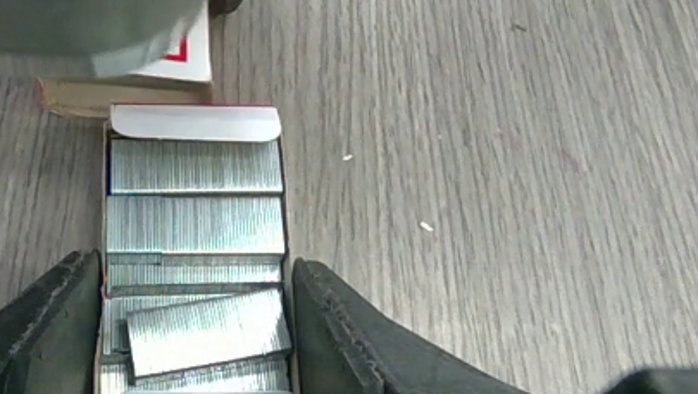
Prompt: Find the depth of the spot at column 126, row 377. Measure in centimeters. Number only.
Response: 12.9

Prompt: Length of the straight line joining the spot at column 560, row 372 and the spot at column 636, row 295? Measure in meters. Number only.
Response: 0.028

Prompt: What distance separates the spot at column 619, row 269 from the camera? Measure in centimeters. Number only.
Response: 18.0

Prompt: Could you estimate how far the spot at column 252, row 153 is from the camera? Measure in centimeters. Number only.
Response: 15.1

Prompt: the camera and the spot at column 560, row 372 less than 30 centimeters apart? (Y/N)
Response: Y

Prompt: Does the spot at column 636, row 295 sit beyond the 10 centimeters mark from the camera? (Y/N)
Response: Y

